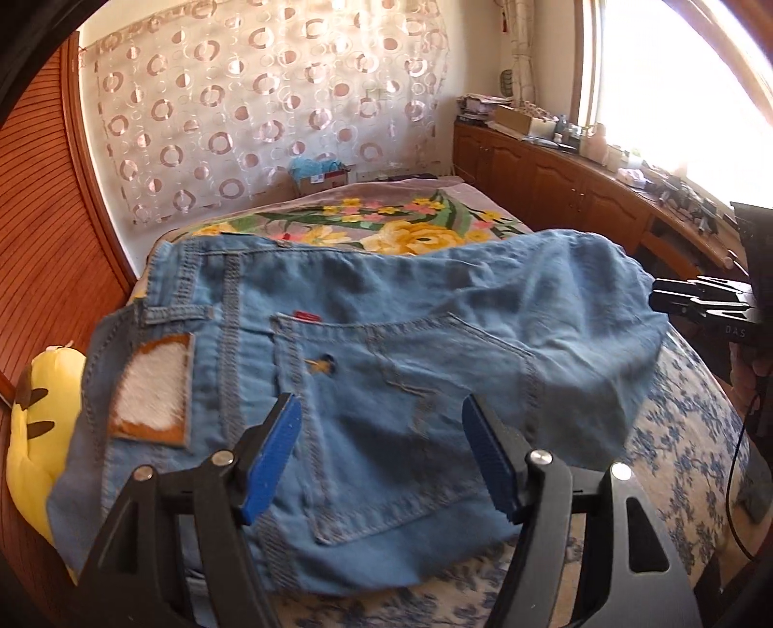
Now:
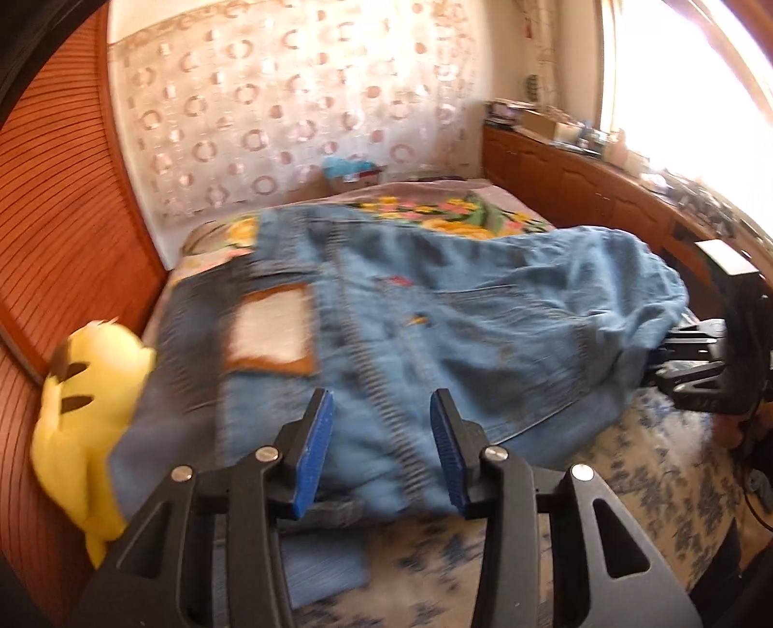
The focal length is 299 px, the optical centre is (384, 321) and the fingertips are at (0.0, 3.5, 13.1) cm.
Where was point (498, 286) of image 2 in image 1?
[430, 314]
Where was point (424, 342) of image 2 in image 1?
[322, 396]
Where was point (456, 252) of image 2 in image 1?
[381, 275]
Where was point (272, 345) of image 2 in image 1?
[149, 409]
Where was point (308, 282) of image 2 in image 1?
[192, 332]
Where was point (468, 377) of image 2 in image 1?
[372, 440]
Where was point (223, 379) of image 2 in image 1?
[109, 444]
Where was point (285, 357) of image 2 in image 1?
[159, 423]
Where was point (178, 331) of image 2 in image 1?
[92, 379]
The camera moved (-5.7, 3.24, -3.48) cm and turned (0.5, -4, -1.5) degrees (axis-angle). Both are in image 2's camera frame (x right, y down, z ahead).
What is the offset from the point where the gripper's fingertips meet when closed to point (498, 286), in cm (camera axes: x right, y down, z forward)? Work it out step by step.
Same point in image 1: (430, 314)
Lens distortion: too large to triangulate
Depth by eye ≈ 27.4 cm
Right of the camera ≈ 11.2 cm
Down from the camera ≈ -3.4 cm
From the fingertips = (right, down, depth) − fingertips = (11.2, -3.4, 27.4) − (0.0, 3.5, 13.1) = (11.2, -6.9, 14.3) cm
Between the fingers? no
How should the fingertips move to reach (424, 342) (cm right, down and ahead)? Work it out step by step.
Same point in image 1: (322, 396)
Lens distortion: small
Without the rotation = (322, 396) rotated by (-0.5, 4, 1.5) degrees = (341, 396)
Parallax in x = 341 − 424 = -83 px
Pixels from centre = 341 − 384 = -43 px
Depth = (focal length × move right − pixels from centre × move ahead) / parallax = (299 × (-5.7) − (-43) × (-3.48)) / (-83) = (-1704.3 − 149.64) / (-83) = -1853.94 / (-83) = 22.3 cm
Right of the camera = (x − centre x) × depth / focal length = (424 − 384) × 22.3 / 299 = 3.0 cm
Down from the camera = (y − centre y) × depth / focal length = (342 − 321) × 22.3 / 299 = 1.6 cm
From the fingertips = (right, down, depth) − fingertips = (3.0, 1.6, 22.3) − (0.0, 3.5, 13.1) = (3.0, -1.9, 9.2) cm
Between the fingers? no
